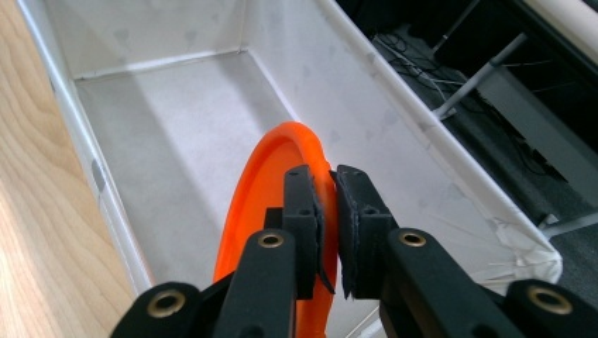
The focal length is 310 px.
Input: If I'm looking through this camera, how far away is the point at (48, 59) in inches? Use a full sentence.
Output: From the viewpoint of this photo, the point at (48, 59) is 7.4 in away.
Input: In this picture, how far from the camera is the point at (564, 102) in inches? Use a full sentence.
Output: The range from the camera to the point at (564, 102) is 53.3 in.
Input: Which object lies further away from the lens, the point at (196, 176) or the point at (82, 211)? Use a full sentence.
Output: Of the point at (196, 176) and the point at (82, 211), the one with the larger depth is the point at (196, 176).
Input: Say how far the point at (196, 176) is from the point at (82, 211). Give it in inches. Use a full sentence.
Output: The point at (196, 176) and the point at (82, 211) are 4.9 in apart.
Input: Depth of the point at (206, 199) from the viewer in inches? Use a full sentence.
Output: From the viewpoint of this photo, the point at (206, 199) is 14.8 in away.
